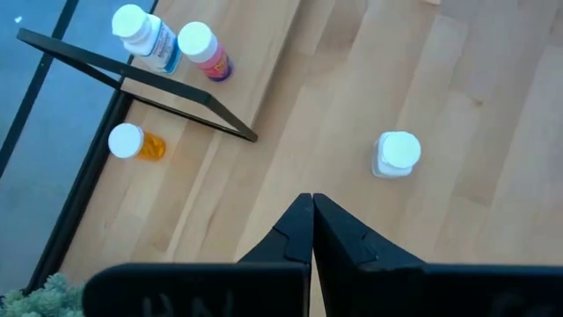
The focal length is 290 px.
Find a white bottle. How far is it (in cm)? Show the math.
Position in the image: (149, 40)
Endpoints: (134, 54), (161, 20)
Size in the image = √((161 - 134)² + (54 - 20)²) = 43 px
True size ≈ 5.0 cm
Distance from the camera = focal length · true size / size in the image = 290 · 5.0 / 43 = 33.7 cm
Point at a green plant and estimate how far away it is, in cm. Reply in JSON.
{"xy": [55, 300], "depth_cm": 31.2}
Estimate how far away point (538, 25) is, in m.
0.378
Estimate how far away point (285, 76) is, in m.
0.414
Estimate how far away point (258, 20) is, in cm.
38.0
